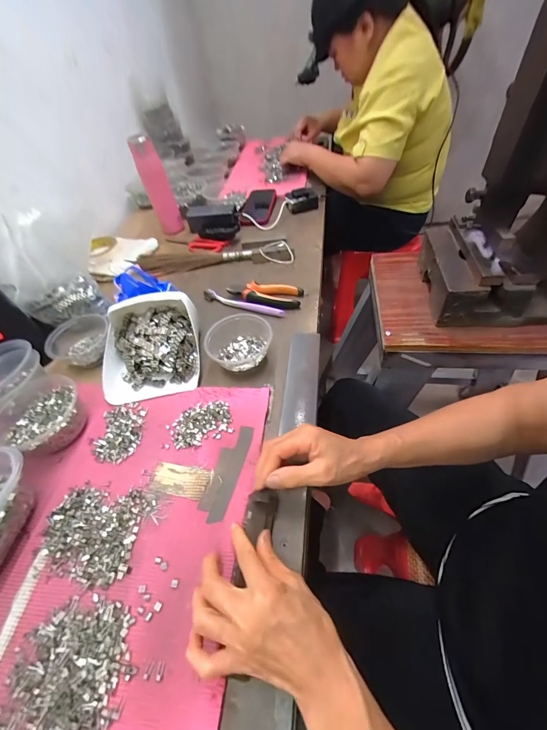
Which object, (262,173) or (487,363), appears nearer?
(487,363)

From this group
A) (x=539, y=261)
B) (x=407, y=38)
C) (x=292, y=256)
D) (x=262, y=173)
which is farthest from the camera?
(x=262, y=173)

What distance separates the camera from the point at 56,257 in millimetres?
573

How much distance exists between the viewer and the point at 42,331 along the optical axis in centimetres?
56.1

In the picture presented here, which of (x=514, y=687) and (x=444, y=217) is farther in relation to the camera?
(x=444, y=217)

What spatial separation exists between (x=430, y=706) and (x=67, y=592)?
44.6cm

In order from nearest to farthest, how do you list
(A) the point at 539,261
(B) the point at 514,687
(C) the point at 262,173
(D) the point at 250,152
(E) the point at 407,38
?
1. (B) the point at 514,687
2. (A) the point at 539,261
3. (E) the point at 407,38
4. (C) the point at 262,173
5. (D) the point at 250,152

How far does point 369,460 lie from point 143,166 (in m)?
0.821

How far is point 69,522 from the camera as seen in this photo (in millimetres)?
359

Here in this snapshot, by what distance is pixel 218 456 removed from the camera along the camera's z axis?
399 millimetres

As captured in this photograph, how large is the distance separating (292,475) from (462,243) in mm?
538

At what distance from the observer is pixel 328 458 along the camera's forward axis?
316 millimetres

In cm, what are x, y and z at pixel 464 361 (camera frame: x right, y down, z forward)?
(34.6, -0.6, 55.1)

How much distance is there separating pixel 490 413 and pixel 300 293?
0.372 meters

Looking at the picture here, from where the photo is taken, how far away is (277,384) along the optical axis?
47.3 centimetres

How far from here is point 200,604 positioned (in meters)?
0.265

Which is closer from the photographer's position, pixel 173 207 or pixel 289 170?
pixel 173 207

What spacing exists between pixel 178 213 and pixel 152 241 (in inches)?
4.69

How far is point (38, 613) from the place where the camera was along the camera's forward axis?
0.311 metres

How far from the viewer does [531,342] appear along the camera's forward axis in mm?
509

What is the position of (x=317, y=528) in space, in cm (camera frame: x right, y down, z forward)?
(8.4, 31.1, 57.6)

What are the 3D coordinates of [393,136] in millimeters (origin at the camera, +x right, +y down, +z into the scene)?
(314, -596, 792)

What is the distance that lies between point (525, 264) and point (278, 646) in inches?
24.84
